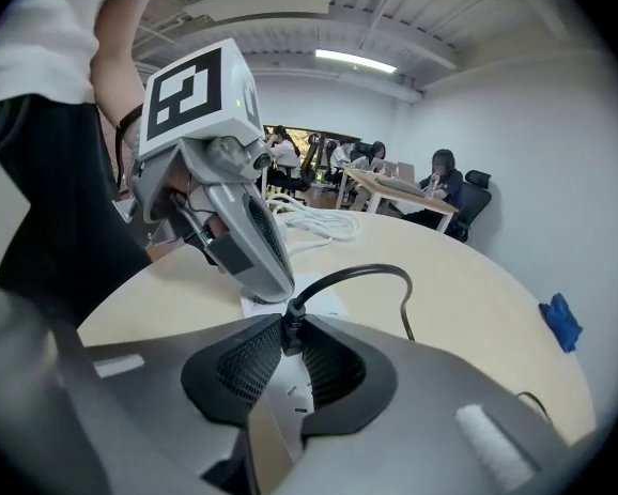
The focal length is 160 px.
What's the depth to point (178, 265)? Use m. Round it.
0.2
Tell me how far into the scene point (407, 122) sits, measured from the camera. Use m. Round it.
2.1
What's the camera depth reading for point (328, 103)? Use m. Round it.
2.4
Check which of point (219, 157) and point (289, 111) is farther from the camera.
point (289, 111)
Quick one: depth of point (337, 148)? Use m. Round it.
2.6
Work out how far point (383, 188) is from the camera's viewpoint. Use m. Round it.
0.9
